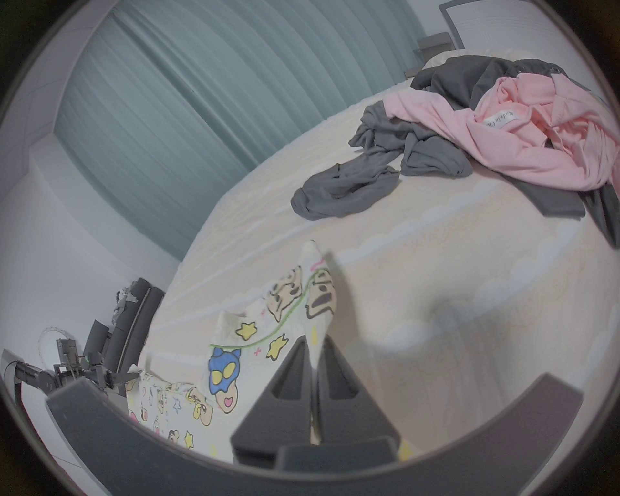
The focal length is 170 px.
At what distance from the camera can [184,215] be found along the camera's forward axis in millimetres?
1456

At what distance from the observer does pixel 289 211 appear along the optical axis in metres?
0.259

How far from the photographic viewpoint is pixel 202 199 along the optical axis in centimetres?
136.5

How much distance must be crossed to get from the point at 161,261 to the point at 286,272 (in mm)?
2299

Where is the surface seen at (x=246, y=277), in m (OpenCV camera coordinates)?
(-0.085, 0.039, 0.215)

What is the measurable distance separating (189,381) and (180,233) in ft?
6.468

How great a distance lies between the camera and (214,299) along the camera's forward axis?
0.758 feet

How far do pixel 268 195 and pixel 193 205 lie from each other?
147.6cm

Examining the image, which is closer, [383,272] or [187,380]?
[383,272]

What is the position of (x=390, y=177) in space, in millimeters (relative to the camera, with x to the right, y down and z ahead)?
(85, -73, 155)

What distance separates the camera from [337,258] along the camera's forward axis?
14.8 cm

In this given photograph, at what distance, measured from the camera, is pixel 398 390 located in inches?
2.56

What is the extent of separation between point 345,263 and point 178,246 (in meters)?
2.241

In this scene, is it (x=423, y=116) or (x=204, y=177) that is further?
(x=204, y=177)

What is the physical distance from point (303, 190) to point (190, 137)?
142.6 centimetres

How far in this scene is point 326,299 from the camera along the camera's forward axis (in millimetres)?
93

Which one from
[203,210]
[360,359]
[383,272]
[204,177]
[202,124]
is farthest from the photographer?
[203,210]

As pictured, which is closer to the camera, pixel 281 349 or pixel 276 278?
pixel 281 349

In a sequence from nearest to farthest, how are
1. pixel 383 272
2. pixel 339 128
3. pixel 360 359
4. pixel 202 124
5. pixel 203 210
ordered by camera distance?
pixel 360 359 < pixel 383 272 < pixel 339 128 < pixel 202 124 < pixel 203 210

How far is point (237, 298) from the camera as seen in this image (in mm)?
198

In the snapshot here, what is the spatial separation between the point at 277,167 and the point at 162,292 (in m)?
1.959

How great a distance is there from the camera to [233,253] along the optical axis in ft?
0.956

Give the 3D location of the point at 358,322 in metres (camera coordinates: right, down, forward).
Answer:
(0.033, 0.049, 0.102)
